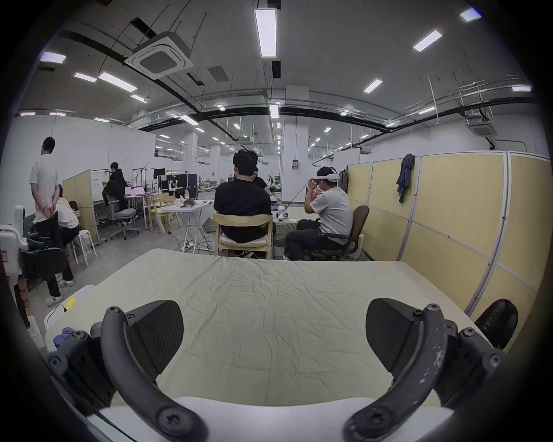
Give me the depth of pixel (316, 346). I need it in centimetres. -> 43.9 centimetres
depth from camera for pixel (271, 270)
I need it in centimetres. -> 93.7 centimetres
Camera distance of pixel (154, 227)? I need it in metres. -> 2.978 metres
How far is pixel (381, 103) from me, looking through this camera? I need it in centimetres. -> 525.5 centimetres
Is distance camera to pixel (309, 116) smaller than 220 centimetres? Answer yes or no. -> No
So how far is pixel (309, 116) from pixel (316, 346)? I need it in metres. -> 6.651 metres
